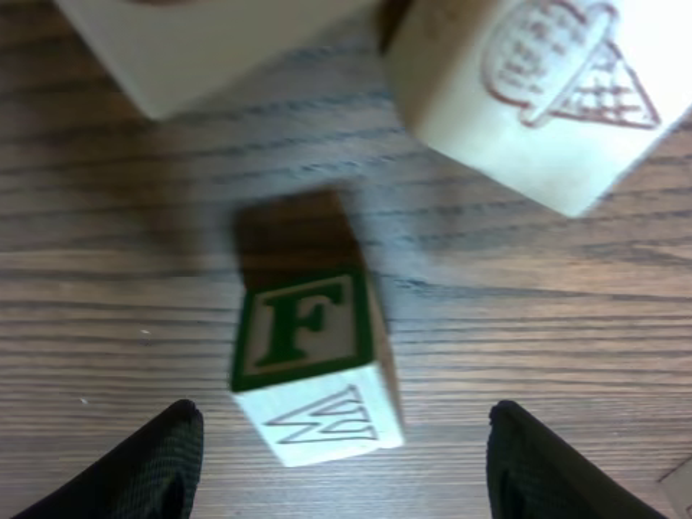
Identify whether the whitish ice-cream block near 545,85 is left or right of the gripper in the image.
Right
